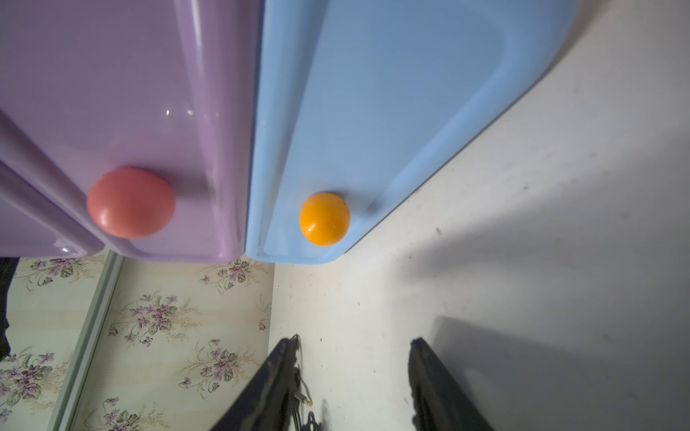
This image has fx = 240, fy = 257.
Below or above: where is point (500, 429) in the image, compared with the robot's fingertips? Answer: Below
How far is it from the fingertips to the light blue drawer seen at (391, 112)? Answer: Around 83 mm
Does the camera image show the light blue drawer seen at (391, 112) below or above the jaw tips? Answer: Above
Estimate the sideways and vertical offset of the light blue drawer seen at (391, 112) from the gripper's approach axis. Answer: 12 mm right / 81 mm up
